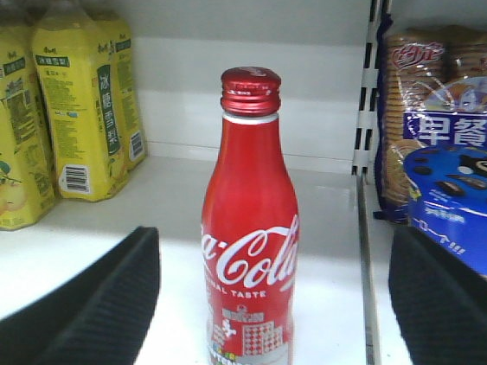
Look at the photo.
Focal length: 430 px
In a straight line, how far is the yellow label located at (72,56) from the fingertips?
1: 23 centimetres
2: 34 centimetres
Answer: 2
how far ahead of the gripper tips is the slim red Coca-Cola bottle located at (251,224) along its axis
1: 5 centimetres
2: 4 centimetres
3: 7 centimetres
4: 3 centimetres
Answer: 3
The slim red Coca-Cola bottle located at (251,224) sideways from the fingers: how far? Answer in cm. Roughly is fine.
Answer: Left 1 centimetre
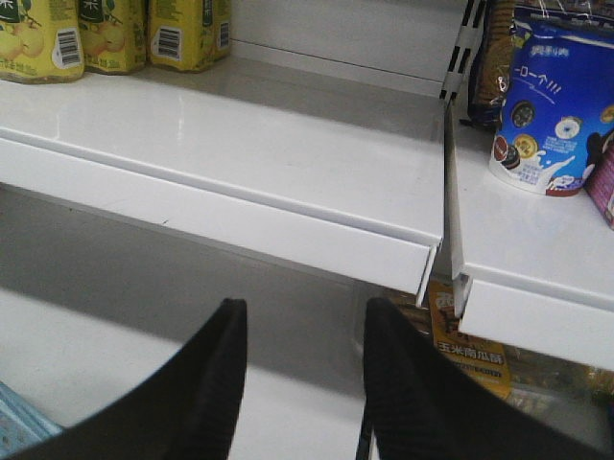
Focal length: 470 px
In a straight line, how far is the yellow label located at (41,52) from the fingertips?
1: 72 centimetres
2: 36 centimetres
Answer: 2
